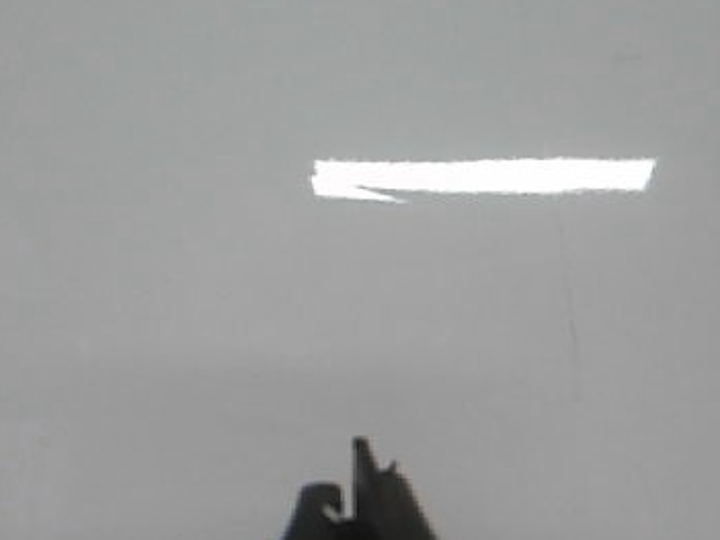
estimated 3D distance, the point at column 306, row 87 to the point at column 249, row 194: 4 cm
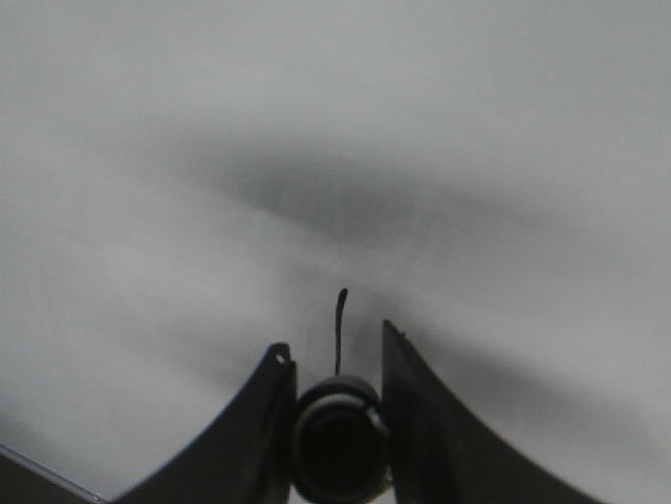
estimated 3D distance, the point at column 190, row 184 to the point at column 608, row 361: 15 cm
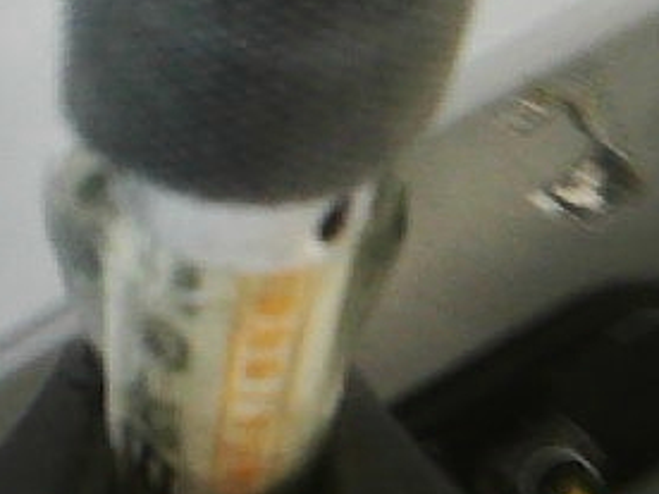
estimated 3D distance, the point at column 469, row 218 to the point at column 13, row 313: 75 cm
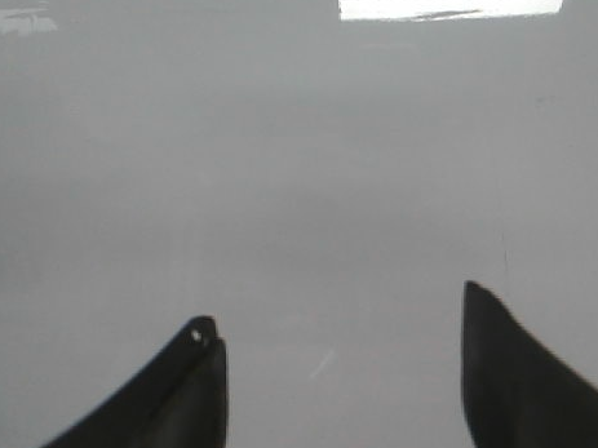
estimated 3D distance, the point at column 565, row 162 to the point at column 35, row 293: 34 cm
